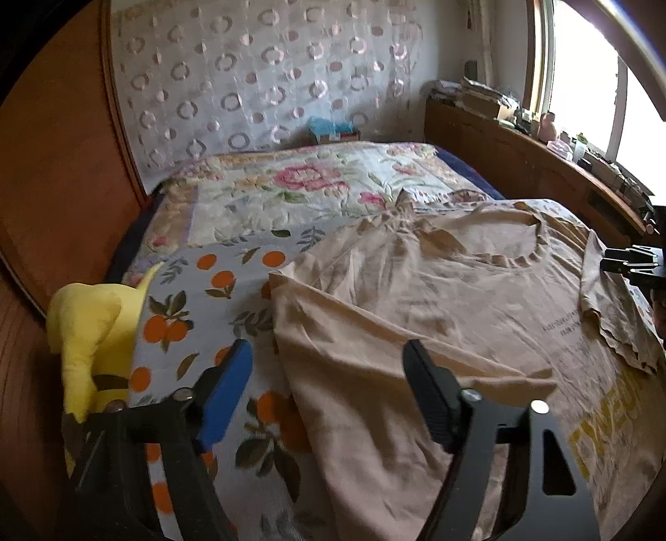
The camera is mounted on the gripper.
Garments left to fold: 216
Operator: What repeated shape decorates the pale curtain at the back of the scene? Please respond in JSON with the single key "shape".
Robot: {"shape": "rings"}
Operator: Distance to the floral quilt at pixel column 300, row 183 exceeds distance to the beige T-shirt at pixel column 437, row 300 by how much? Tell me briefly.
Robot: 69.5 cm, approximately.
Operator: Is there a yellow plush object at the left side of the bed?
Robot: Yes, a yellow plush object is at the left side of the bed.
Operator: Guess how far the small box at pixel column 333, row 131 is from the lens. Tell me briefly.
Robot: Approximately 154.5 cm.
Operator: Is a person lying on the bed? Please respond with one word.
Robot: No
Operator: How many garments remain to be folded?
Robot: 216 garments
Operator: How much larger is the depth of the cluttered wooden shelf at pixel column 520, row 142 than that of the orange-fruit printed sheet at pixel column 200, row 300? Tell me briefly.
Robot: It's 81.3 cm farther away.
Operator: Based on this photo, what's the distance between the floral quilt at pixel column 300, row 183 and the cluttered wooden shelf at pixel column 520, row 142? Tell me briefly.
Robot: About 129.4 cm.
